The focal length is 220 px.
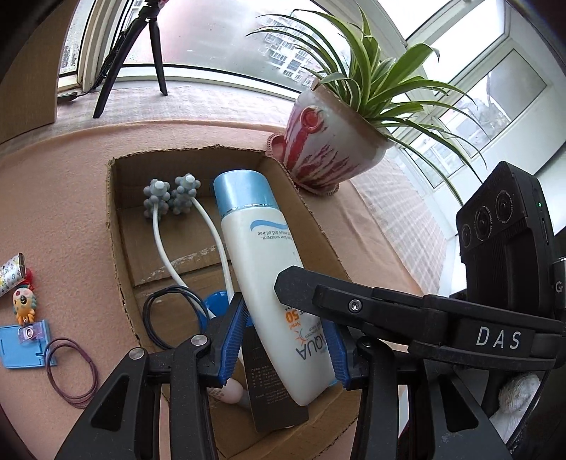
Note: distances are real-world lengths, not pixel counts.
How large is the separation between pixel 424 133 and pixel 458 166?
1414 mm

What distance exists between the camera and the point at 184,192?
164 mm

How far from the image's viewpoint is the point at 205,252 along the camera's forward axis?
7.54 inches

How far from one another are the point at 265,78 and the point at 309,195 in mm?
414

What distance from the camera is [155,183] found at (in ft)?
0.467

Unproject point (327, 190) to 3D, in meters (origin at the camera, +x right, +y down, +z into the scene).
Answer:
(0.072, -0.085, 0.356)

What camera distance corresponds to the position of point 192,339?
0.245 feet

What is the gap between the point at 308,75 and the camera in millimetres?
527

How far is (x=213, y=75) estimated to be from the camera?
0.377 meters

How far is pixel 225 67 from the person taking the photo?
1.264 feet

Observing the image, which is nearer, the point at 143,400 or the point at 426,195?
the point at 143,400

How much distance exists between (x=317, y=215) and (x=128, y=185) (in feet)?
0.828

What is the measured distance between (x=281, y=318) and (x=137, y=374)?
71 mm

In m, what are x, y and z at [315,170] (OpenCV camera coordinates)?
(0.045, -0.101, 0.299)

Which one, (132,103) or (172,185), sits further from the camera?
(132,103)

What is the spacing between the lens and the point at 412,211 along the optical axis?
648 mm

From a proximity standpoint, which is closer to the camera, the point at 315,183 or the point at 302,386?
the point at 302,386
